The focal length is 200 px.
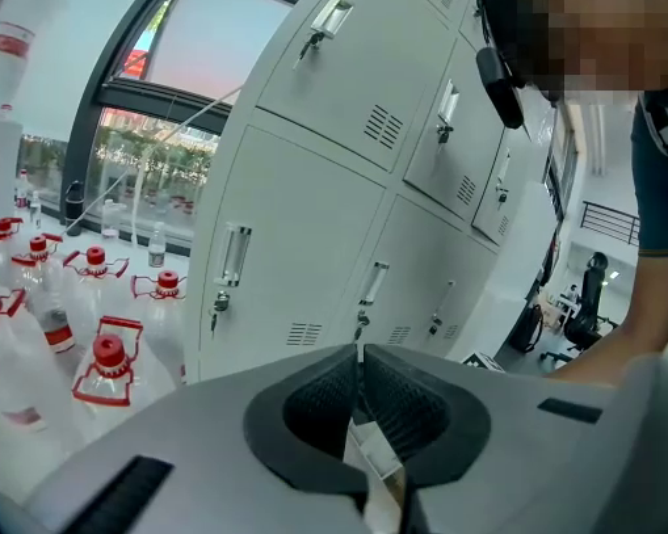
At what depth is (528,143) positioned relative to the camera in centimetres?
46.5

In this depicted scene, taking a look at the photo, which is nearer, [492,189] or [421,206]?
[421,206]

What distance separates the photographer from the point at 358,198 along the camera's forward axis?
363mm

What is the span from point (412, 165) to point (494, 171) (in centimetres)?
34.6

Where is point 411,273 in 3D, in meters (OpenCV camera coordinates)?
(0.202, 0.019, 0.493)

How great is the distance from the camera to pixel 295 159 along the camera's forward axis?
299 millimetres

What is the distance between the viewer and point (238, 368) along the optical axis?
427 millimetres

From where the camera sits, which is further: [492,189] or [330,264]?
[492,189]

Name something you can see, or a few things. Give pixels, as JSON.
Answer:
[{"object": "window", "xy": [189, 88]}, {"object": "red-capped bottles", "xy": [106, 366]}]

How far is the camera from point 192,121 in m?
0.707

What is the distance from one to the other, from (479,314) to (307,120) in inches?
36.26

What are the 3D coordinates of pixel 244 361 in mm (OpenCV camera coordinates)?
(-207, 218, 426)

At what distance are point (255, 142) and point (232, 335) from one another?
0.365 meters

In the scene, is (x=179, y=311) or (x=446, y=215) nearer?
(x=446, y=215)

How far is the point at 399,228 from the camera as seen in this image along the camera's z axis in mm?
423

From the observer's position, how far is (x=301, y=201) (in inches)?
13.05

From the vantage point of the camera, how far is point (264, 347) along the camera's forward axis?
1.406 ft

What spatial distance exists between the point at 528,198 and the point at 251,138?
1001 mm
